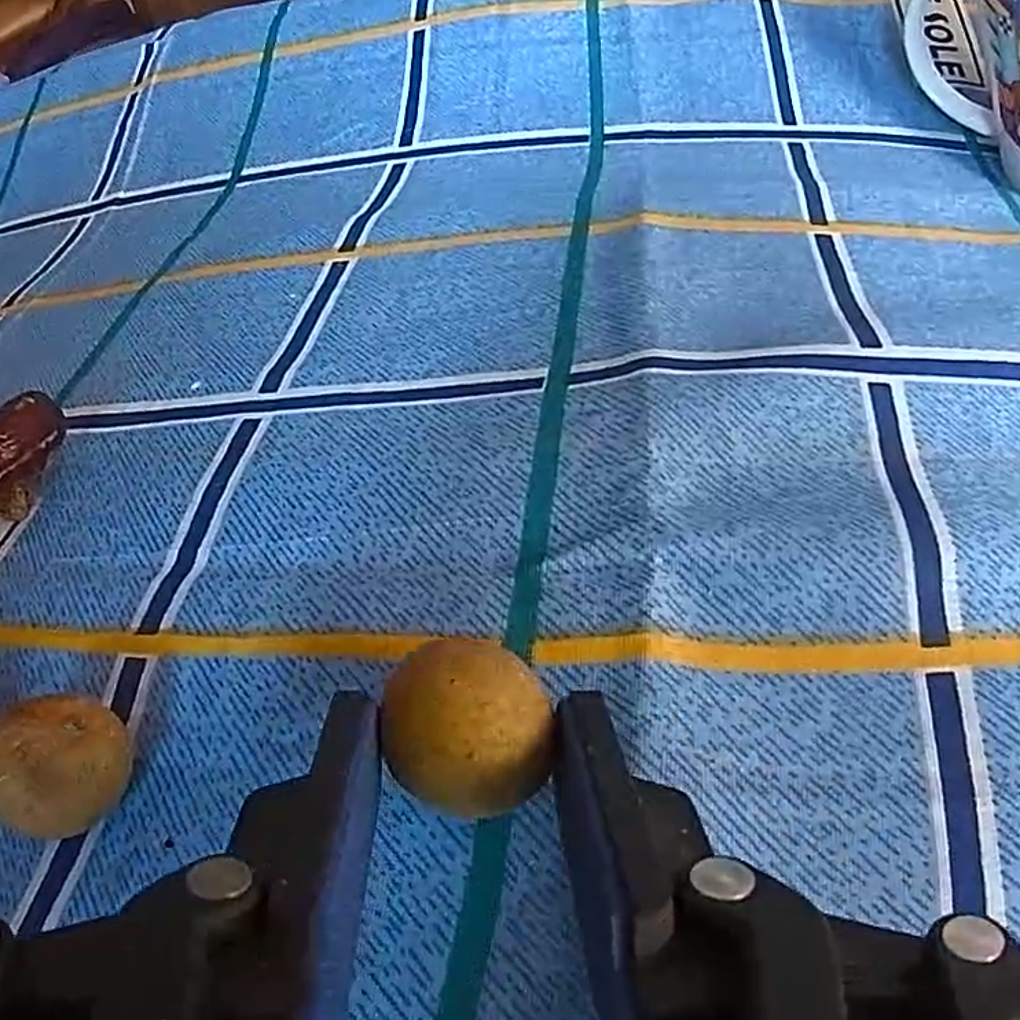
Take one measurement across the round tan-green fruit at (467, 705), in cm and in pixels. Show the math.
True size ≈ 2.5 cm
Endpoints: (467, 639), (467, 817)
Size in the image = 817 - 639 = 178 px
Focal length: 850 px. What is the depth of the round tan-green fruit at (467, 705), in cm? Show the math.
Distance from the camera = focal length · true size / size in the image = 850 · 2.5 / 178 = 11.9 cm
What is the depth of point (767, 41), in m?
0.30
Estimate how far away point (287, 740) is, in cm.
14.3
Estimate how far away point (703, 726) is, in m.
0.13
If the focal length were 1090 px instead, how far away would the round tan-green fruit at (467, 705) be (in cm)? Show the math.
Distance from the camera = focal length · true size / size in the image = 1090 · 2.5 / 178 = 15.3 cm
